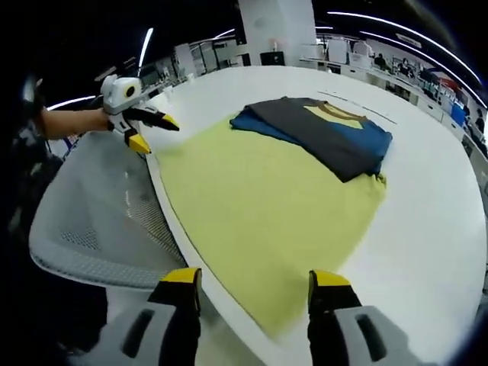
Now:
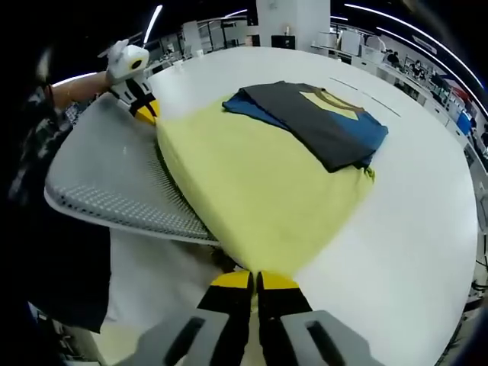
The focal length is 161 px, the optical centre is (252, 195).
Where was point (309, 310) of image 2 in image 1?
on the gripper
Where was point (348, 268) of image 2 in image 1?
hidden
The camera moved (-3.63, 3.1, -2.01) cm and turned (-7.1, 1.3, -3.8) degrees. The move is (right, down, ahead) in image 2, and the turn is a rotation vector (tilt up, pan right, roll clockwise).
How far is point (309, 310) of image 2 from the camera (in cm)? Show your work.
Same point in image 1: it moves with the camera, so can't triangulate
Estimated depth ≈ 5.9 cm
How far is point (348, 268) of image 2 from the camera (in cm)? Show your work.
Same point in image 1: hidden, so can't triangulate
Estimated depth ≈ 13.1 cm
